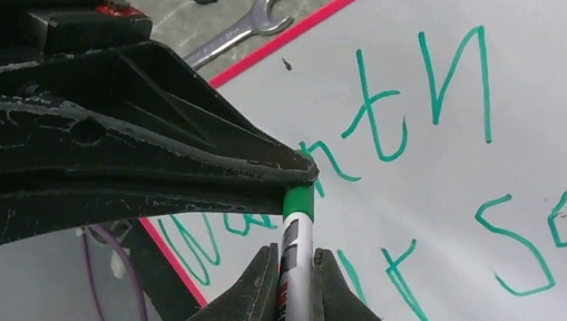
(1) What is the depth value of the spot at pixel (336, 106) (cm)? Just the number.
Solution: 26.7
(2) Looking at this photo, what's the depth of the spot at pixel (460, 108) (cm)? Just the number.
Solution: 24.9
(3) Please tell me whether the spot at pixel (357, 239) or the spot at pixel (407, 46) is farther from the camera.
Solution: spot at pixel (357, 239)
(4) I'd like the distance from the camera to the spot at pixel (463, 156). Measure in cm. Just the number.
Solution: 25.6
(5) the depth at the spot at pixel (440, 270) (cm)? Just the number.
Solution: 28.0
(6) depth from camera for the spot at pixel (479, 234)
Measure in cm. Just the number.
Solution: 26.7
